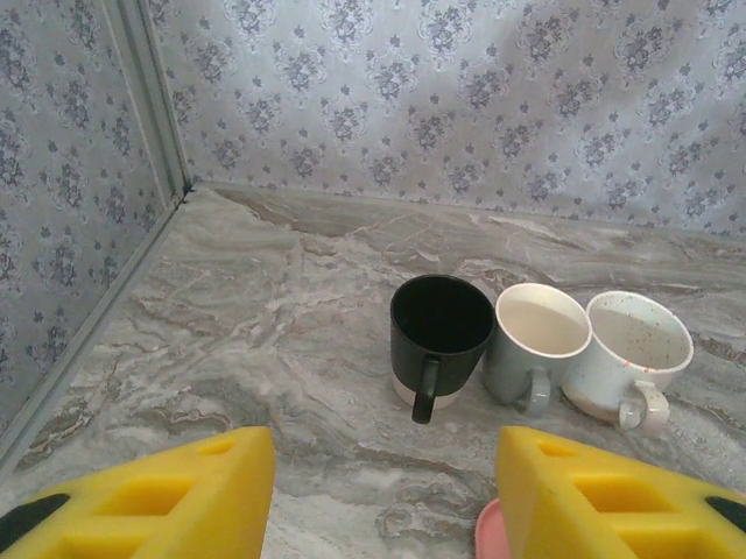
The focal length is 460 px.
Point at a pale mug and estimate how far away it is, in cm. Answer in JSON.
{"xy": [544, 325], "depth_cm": 41.0}
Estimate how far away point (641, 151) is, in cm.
61.3
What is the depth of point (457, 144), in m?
0.63
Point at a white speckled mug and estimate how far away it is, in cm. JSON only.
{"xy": [641, 348], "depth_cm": 43.3}
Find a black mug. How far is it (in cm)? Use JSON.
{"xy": [444, 323], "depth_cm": 42.3}
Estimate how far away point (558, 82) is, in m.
0.56
